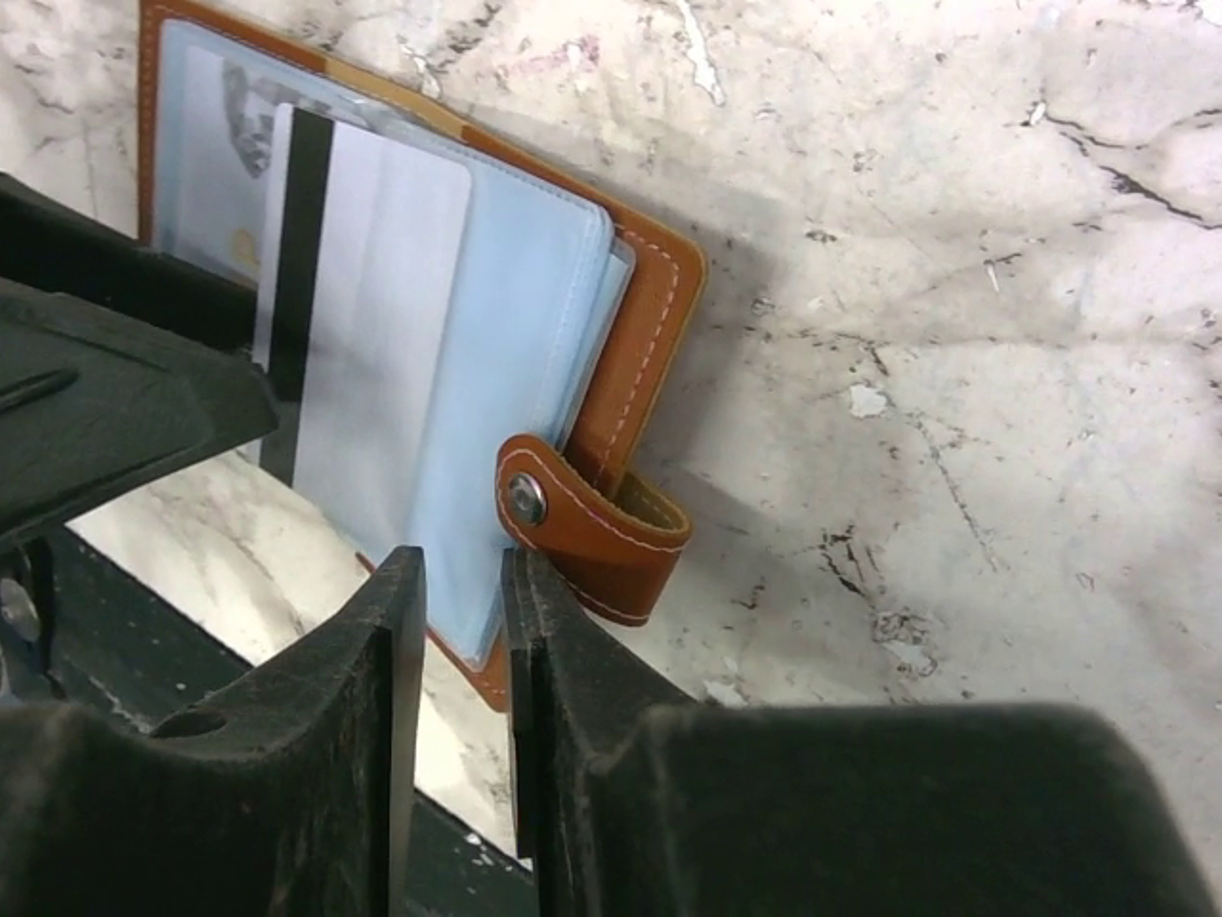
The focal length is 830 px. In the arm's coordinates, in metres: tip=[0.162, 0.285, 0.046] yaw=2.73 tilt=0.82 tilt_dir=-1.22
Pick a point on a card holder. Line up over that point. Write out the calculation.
Card holder: pixel (579, 507)
Where the gripper would land: (568, 509)
Offset right in the picture ≈ 0.018 m
Offset up in the picture ≈ 0.012 m
Picture right, in the arm's axes = (cos(yaw), sin(yaw)) = (cos(2.73), sin(2.73)) = (-0.916, 0.400)
Picture up, in the arm's axes = (-sin(yaw), cos(yaw)) = (-0.400, -0.916)
Move = offset right · picture right + offset up · picture up = 0.018 · (-0.916, 0.400) + 0.012 · (-0.400, -0.916) = (-0.021, -0.004) m
Goal = tip + move = (0.162, 0.285) + (-0.021, -0.004) = (0.141, 0.281) m
Distance to move = √((-0.021)² + (-0.004)²) = 0.021 m
Already lined up (within 0.02 m)? 0.021 ≥ 0.02, so no
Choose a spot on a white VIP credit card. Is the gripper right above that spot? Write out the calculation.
White VIP credit card: pixel (365, 195)
Where the gripper would land: (568, 509)
Offset right in the picture ≈ -0.037 m
Offset up in the picture ≈ 0.063 m
Picture right, in the arm's axes = (cos(yaw), sin(yaw)) = (cos(2.73), sin(2.73)) = (-0.916, 0.400)
Picture up, in the arm's axes = (-sin(yaw), cos(yaw)) = (-0.400, -0.916)
Move = offset right · picture right + offset up · picture up = -0.037 · (-0.916, 0.400) + 0.063 · (-0.400, -0.916) = (0.009, -0.073) m
Goal = tip + move = (0.162, 0.285) + (0.009, -0.073) = (0.171, 0.212) m
Distance to move = √(0.009² + (-0.073)²) = 0.074 m
Lined up (within 0.02 m)? 0.074 ≥ 0.02, so no
